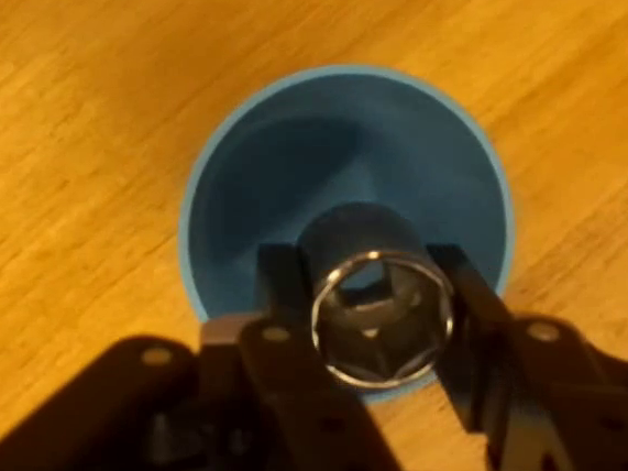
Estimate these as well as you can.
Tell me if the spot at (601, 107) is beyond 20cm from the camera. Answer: yes
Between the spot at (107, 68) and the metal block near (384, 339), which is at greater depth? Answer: the spot at (107, 68)
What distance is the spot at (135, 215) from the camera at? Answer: about 25.2cm
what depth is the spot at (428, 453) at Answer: about 27.7cm
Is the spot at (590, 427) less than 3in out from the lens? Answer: no
